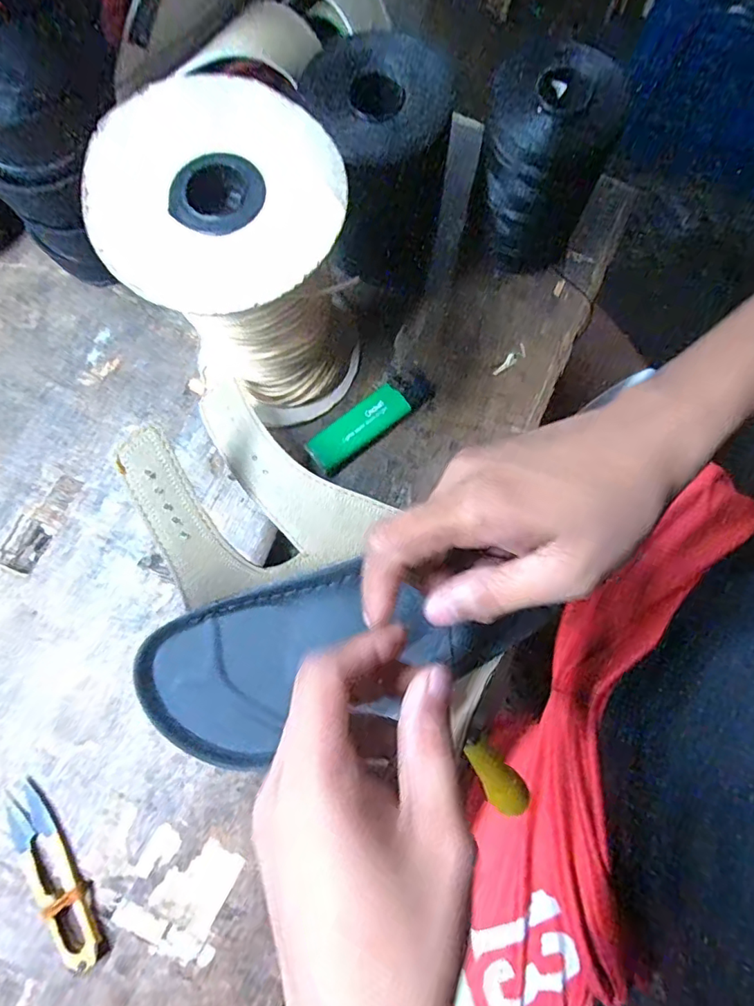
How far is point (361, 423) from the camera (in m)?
0.33
